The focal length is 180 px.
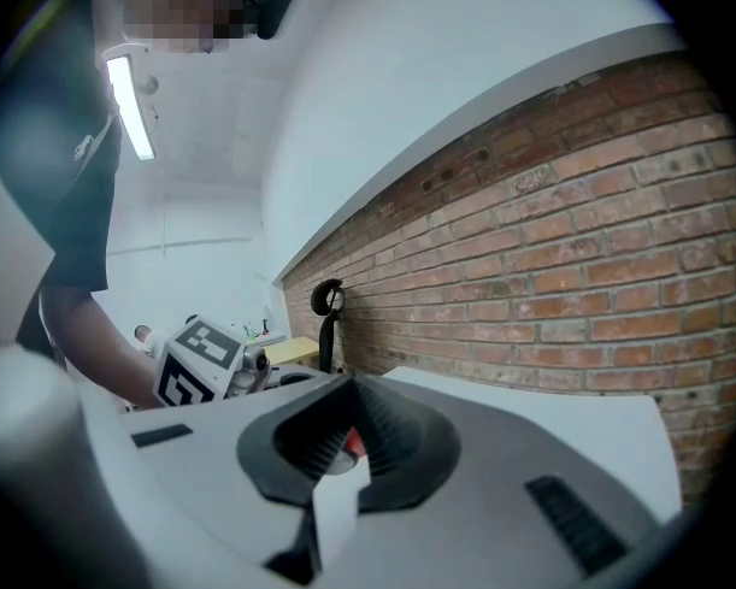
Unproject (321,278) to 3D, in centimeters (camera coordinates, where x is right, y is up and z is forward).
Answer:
(-32.2, 10.7, 122.1)

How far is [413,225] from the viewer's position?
57.8cm

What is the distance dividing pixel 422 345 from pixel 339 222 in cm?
64.2

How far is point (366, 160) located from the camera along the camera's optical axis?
0.504m

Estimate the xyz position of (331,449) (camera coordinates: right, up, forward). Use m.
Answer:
(-0.019, -0.084, 0.080)

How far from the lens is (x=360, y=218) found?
0.789 metres

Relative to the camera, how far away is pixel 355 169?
55.1cm

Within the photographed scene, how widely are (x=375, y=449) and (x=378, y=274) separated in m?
0.696

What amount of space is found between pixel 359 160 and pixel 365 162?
0.035 meters

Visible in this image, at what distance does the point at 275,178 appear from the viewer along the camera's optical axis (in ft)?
4.811

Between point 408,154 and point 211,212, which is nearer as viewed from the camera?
point 408,154

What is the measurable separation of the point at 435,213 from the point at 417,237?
0.324ft

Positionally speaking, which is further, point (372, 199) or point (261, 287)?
point (261, 287)

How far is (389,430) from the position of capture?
76 mm

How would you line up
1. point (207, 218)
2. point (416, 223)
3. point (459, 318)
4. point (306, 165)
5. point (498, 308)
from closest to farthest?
point (498, 308) → point (459, 318) → point (416, 223) → point (306, 165) → point (207, 218)

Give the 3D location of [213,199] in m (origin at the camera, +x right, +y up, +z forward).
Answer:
(-2.056, 1.256, 1.803)

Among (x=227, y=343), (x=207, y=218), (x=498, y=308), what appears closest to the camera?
(x=227, y=343)

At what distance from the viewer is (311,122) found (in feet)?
2.516

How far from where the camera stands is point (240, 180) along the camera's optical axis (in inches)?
80.51

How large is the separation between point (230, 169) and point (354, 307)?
104.15 inches

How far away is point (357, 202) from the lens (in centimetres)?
65.5

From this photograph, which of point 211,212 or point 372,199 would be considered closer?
point 372,199

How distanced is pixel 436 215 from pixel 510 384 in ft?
1.718
